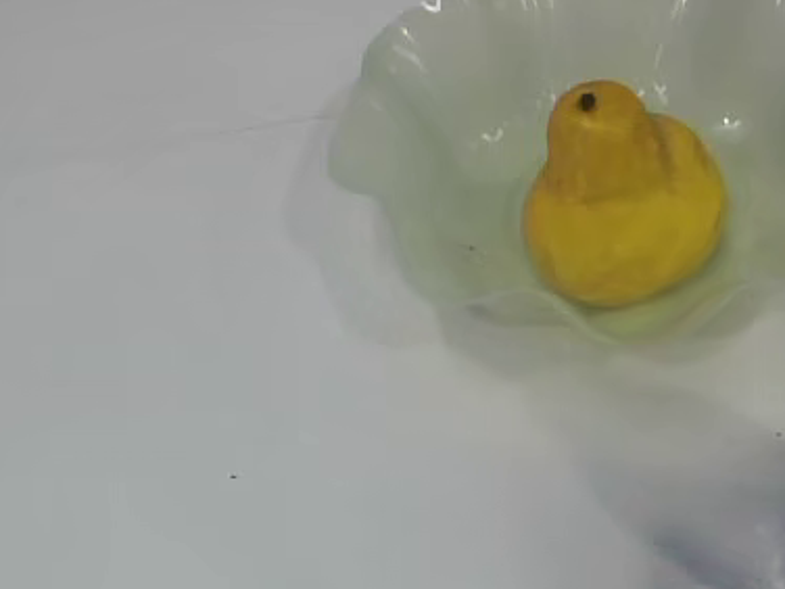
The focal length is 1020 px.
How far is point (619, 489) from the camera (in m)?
0.35
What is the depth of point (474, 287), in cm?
37.9
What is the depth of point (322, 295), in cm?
41.6
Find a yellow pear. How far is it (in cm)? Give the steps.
Pixel: (627, 199)
Opposite edges: (598, 305), (653, 114)
Apparent span = sqrt((653 - 598)^2 + (305 - 114)^2) = 199 px
True span ≈ 6.9 cm
Distance = focal length * true span / apparent span = 1020 * 6.9 / 199 = 35.4 cm
